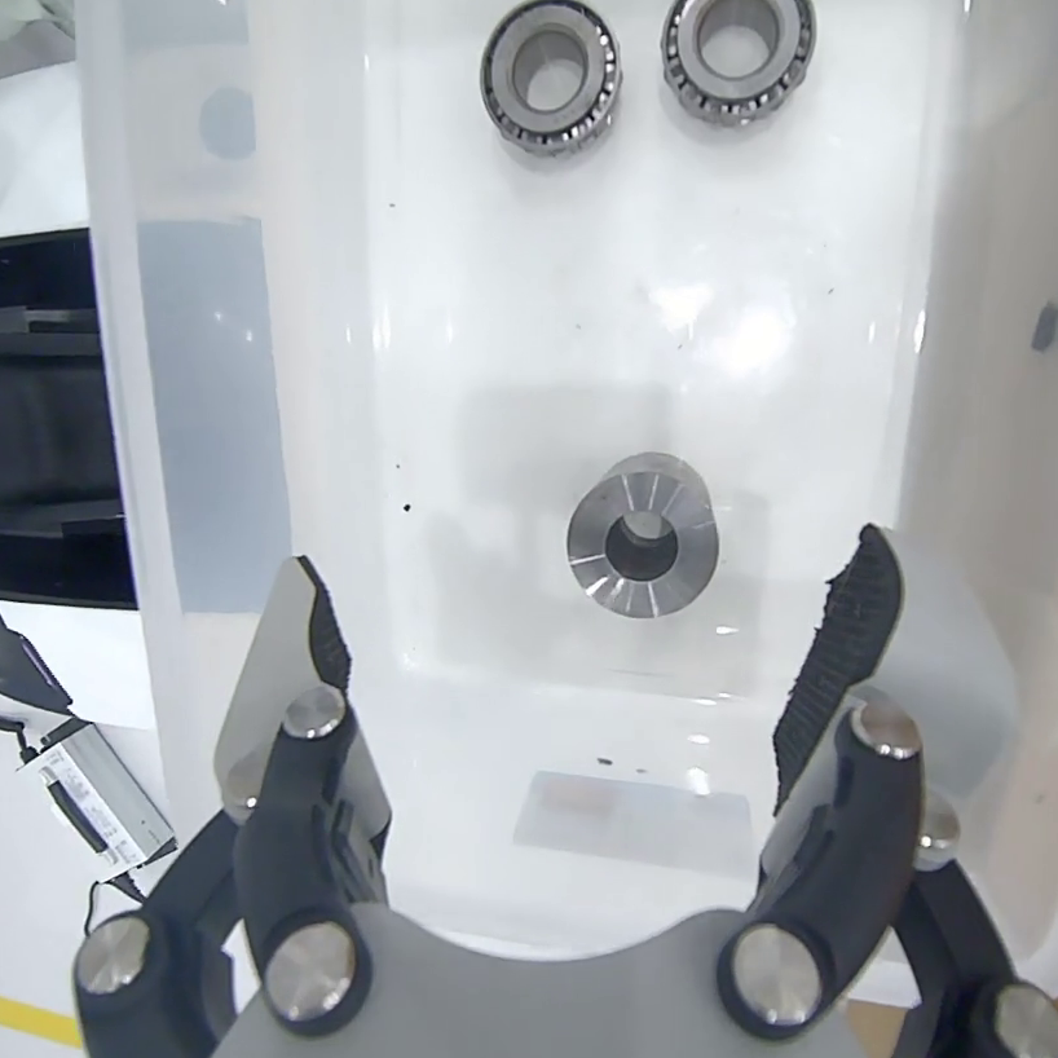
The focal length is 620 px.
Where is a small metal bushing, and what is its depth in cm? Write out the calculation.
Position in the image: (549, 40)
Edges: (480, 76), (620, 76)
Span in pixels = 620 − 480 = 140 px
Physical span ≈ 3.8 cm
Distance = focal length × physical span ÷ span in pixels = 620 × 3.8 ÷ 140 = 16.8 cm
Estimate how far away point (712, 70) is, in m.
0.15
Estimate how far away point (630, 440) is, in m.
0.20
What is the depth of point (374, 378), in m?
0.21
